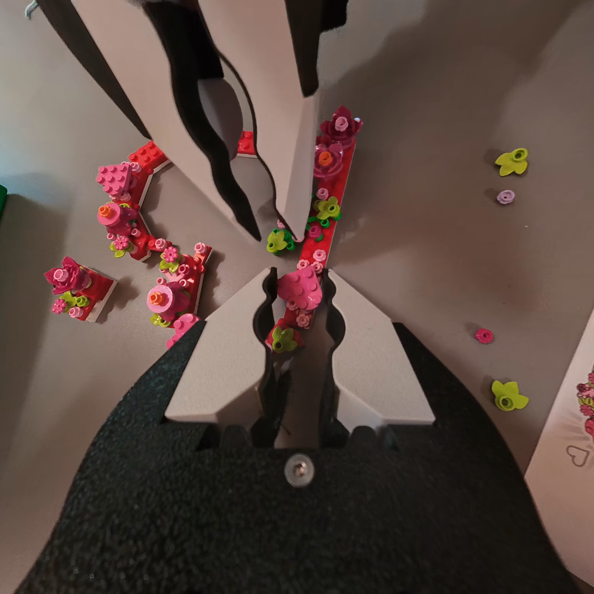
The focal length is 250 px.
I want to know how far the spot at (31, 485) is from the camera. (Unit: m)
~0.158 metres
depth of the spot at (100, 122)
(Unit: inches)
~8.7 inches
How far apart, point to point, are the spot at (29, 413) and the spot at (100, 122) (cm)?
~24.1 centimetres
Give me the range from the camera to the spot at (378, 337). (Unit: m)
~0.088 metres
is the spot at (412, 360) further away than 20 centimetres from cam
no
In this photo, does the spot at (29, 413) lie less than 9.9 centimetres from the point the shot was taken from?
no
